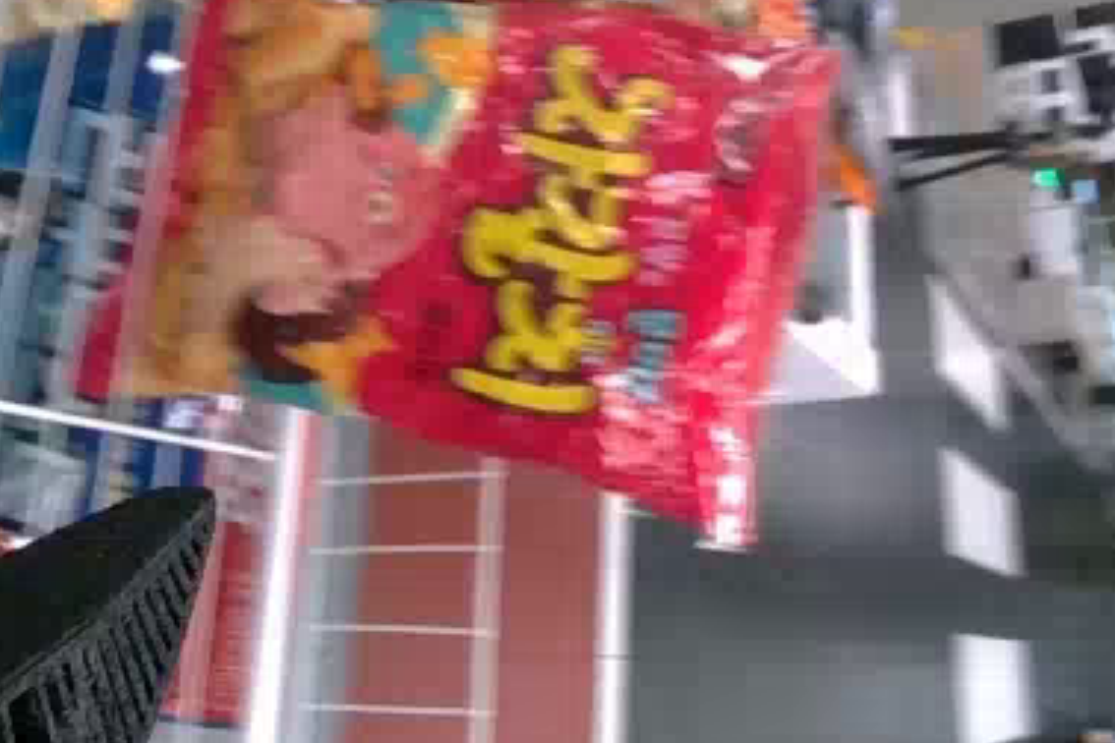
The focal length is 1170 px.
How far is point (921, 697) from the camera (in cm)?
442.1
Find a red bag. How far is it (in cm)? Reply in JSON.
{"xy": [511, 228], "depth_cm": 38.8}
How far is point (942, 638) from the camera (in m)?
4.75
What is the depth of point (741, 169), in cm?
40.3
